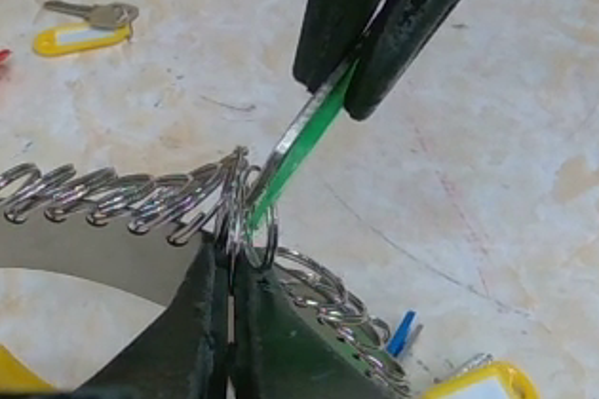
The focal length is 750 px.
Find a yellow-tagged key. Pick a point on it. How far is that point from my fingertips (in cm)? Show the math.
Where the fingertips would meet: pixel (235, 267), depth ~ 14.9 cm
Yellow-tagged key: pixel (65, 38), depth ~ 37.7 cm
Forward = object depth - fingertip depth = 37.7 - 14.9 = 22.8 cm
Right of the fingertips ~ -8.5 cm
Down from the fingertips ~ -8.7 cm
Total distance = sqrt(forward**2 + right**2 + down**2) = sqrt(22.8**2 + (-8.5)**2 + (-8.7)**2) = 25.8 cm
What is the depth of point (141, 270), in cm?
15.2
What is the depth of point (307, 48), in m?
0.112
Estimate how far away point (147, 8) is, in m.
0.394
